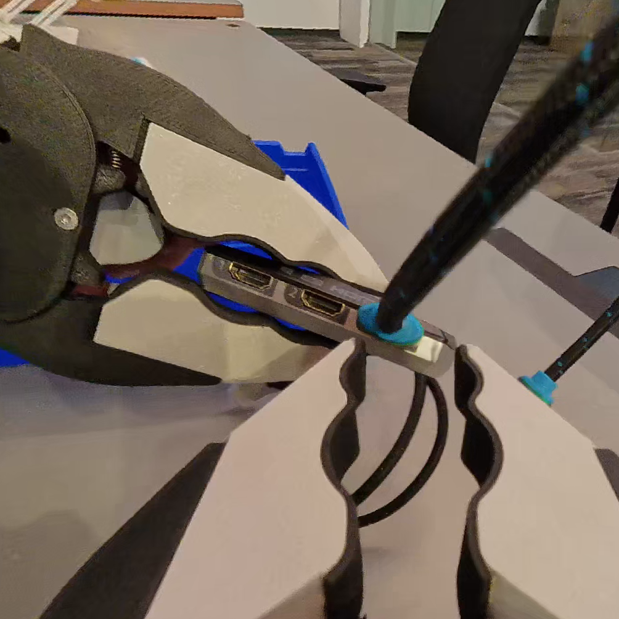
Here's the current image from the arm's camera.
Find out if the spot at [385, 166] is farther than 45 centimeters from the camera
Yes.
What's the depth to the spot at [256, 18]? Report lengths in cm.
~503.8 centimeters.
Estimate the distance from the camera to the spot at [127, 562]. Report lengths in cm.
~7.3 centimeters.
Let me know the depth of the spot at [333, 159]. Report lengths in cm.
~83.3 centimeters.
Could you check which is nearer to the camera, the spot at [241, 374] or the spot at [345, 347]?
The spot at [345, 347].
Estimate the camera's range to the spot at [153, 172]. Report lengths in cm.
~17.2 centimeters.
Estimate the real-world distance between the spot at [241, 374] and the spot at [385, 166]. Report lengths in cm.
~69.3 centimeters.
